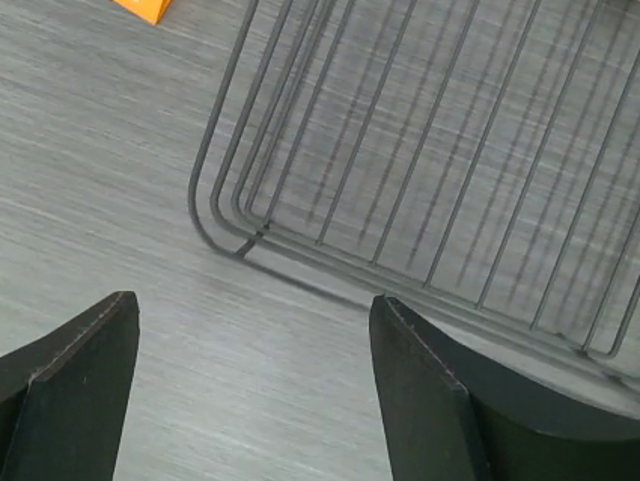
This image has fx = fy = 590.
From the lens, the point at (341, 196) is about 33.0 centimeters away.
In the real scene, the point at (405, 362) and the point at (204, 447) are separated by 24.5 centimeters, point to point.
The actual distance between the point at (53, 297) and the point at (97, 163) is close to 7.9 centimeters.
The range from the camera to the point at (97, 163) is 31.6 centimeters.
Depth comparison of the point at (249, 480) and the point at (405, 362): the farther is the point at (249, 480).
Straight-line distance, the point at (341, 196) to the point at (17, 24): 20.3 centimeters.
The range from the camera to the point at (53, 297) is 31.6 centimeters.
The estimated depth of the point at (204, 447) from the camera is 32.8 centimeters.
